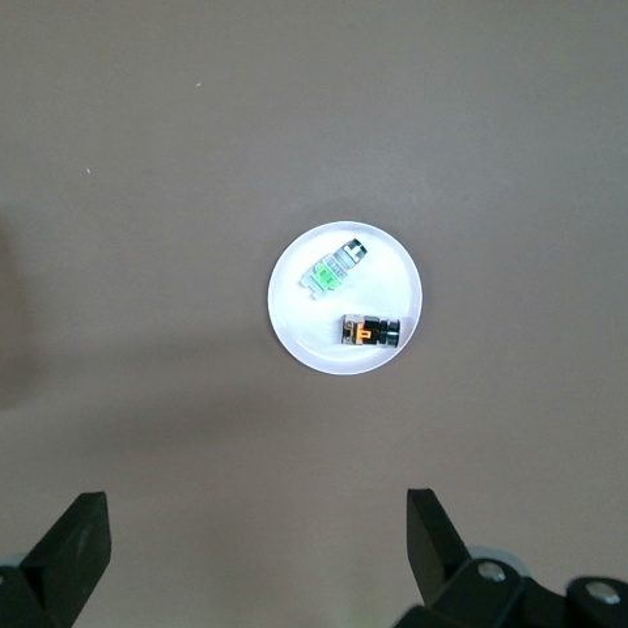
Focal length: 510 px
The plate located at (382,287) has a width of one hundred eighty-five millimetres.
